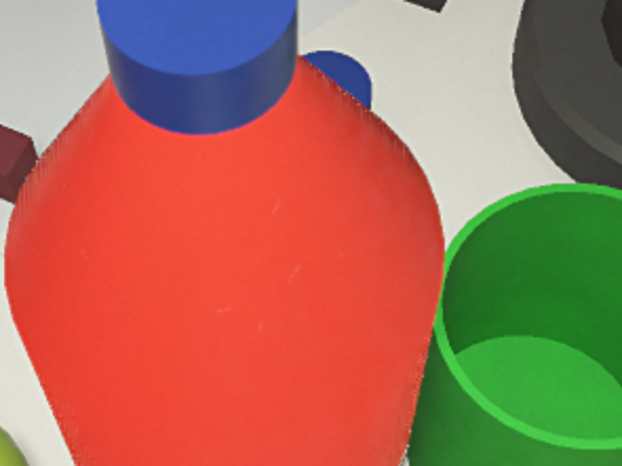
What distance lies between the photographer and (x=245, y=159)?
0.722 ft

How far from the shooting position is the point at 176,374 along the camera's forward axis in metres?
0.24

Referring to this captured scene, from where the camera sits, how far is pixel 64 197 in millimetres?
244

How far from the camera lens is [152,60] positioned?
200 mm

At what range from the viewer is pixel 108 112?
0.747 ft
